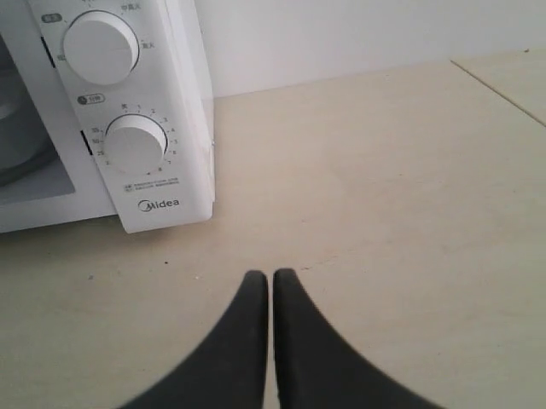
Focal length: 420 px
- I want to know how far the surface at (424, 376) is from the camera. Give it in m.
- It's 0.275 metres away.
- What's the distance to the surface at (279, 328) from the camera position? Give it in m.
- It's roughly 0.089 metres from the lens.
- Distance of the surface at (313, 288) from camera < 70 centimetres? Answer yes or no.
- Yes
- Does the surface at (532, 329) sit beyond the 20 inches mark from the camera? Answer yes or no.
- No
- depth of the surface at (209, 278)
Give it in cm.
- Roughly 36.6 centimetres from the viewpoint.
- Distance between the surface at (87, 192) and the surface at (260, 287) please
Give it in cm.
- It comes to 31.0 centimetres.
